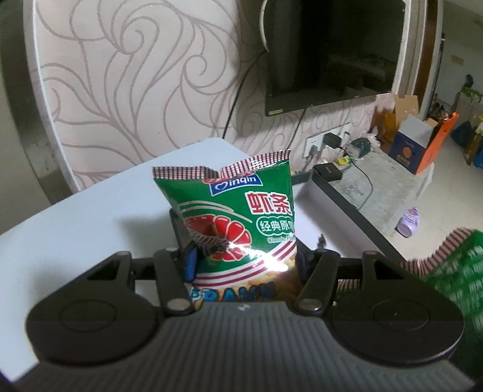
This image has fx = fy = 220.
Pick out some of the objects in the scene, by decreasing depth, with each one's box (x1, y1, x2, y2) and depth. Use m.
1. purple plastic bottle: [396, 207, 420, 238]; 1.213 m
2. brown cardboard box: [394, 95, 419, 126]; 0.995 m
3. blue and orange cardboard box: [389, 113, 458, 174]; 0.929 m
4. black flat-screen television: [261, 0, 405, 116]; 0.482 m

